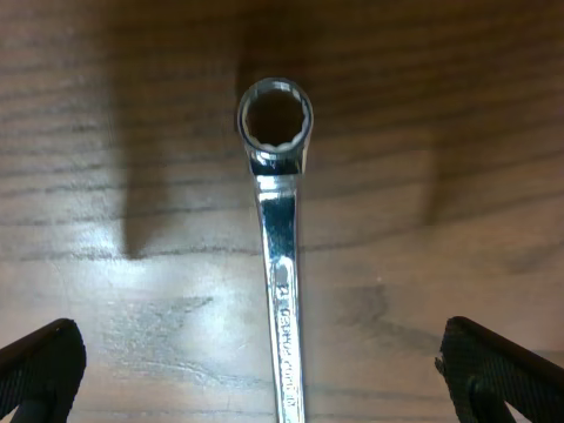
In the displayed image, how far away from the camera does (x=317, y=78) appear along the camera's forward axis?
9.8 cm

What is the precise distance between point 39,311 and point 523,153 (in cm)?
15.7

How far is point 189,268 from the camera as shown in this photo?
4.65 inches

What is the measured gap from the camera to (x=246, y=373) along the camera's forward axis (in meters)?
0.139

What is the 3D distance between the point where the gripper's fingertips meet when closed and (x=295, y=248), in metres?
0.031

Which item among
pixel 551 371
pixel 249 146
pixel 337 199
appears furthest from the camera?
pixel 337 199

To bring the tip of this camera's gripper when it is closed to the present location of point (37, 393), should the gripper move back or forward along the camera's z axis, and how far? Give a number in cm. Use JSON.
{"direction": "back", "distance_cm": 1.8}

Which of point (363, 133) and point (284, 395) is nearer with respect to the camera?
point (363, 133)

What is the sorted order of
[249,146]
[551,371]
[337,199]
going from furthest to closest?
1. [337,199]
2. [249,146]
3. [551,371]

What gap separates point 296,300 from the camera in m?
0.118

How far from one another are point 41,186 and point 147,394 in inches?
3.38

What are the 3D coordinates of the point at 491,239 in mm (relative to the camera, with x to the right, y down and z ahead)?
(66, 9, 125)

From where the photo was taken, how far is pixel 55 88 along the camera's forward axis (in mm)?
92

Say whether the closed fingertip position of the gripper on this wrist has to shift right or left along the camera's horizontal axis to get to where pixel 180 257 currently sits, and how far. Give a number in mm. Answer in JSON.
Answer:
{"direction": "left", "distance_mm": 25}

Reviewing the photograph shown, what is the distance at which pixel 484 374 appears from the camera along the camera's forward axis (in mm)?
82

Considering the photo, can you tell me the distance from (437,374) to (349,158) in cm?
9.5

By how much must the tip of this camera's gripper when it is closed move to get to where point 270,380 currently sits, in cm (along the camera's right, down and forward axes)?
(0.3, 2.8, 4.7)

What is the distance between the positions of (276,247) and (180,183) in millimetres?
33

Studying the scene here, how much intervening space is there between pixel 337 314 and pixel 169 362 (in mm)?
62

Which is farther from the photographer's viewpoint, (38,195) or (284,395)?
(284,395)

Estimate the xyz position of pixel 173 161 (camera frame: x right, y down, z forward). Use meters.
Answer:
(-0.030, -0.014, 0.103)

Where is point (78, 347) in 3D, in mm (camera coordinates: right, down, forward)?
(-51, 34, 91)

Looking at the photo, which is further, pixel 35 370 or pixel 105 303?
pixel 105 303

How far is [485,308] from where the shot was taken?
136mm

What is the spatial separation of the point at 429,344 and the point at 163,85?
0.125 m

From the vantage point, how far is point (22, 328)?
4.79 inches

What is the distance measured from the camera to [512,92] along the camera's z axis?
0.345ft
